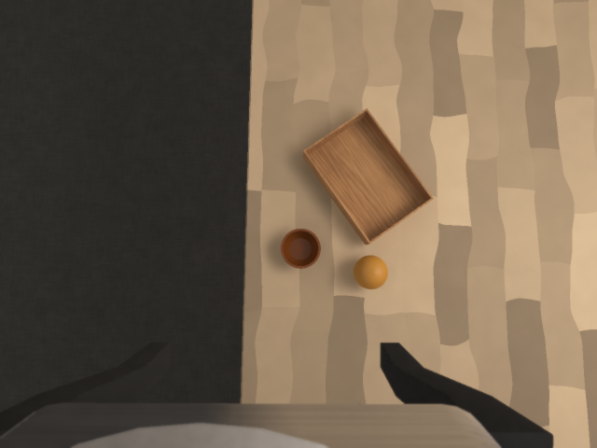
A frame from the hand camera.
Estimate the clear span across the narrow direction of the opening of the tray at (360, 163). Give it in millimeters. 97
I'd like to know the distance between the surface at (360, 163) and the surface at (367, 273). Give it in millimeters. 151
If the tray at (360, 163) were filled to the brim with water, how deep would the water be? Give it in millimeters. 25
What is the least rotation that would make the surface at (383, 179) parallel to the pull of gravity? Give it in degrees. 90
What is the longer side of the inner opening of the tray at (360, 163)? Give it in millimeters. 141
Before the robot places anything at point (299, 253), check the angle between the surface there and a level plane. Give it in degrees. 0
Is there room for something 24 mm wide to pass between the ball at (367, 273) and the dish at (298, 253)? yes
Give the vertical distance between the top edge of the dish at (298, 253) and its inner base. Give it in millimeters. 19
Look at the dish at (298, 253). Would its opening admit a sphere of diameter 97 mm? no
